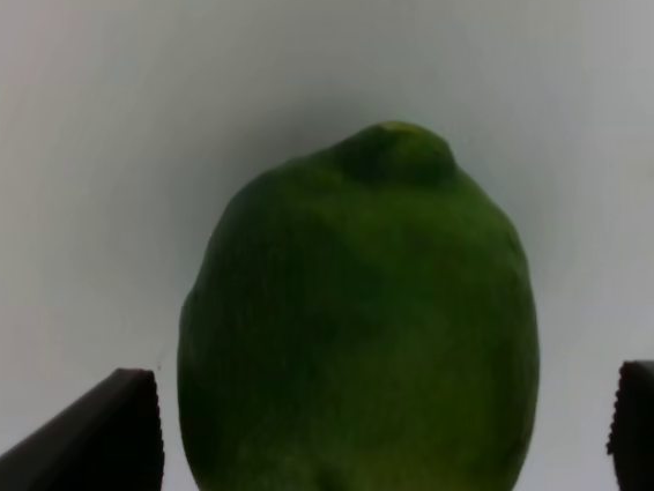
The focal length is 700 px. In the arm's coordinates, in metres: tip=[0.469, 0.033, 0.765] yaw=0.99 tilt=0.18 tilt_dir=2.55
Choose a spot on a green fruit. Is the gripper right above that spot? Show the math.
Green fruit: at (361, 349)
Spot straight below the gripper: (384, 387)
Gap right in the picture ~ -0.004 m
Gap up in the picture ~ 0.019 m
Picture right, in the arm's axes = (cos(yaw), sin(yaw)) = (cos(0.99), sin(0.99)) = (0.549, 0.836)
Picture up, in the arm's axes = (-sin(yaw), cos(yaw)) = (-0.836, 0.549)
Move = gap right * picture right + gap up * picture up = -0.004 * (0.549, 0.836) + 0.019 * (-0.836, 0.549) = (-0.018, 0.007) m
Goal = tip + move = (0.469, 0.033) + (-0.018, 0.007) = (0.451, 0.040) m
Distance to move = sqrt((-0.018)**2 + 0.007**2) = 0.019 m
Lined up (within 0.02 m)? 0.019 < 0.02, so yes
